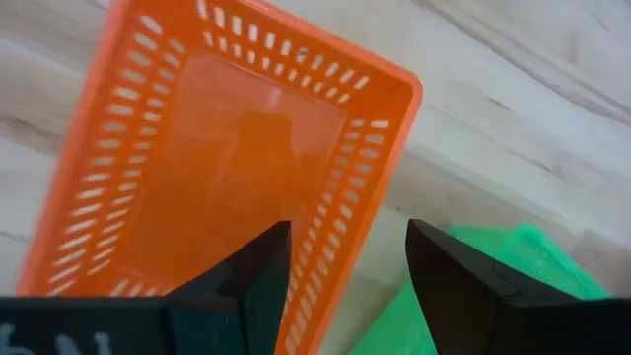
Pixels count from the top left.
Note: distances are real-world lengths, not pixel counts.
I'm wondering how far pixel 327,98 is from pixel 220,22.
2.5 inches.

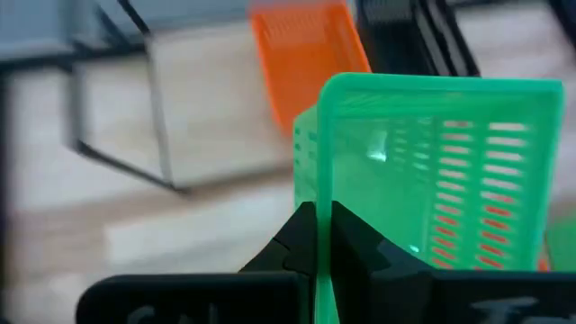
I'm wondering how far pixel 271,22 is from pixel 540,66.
17.2 inches.

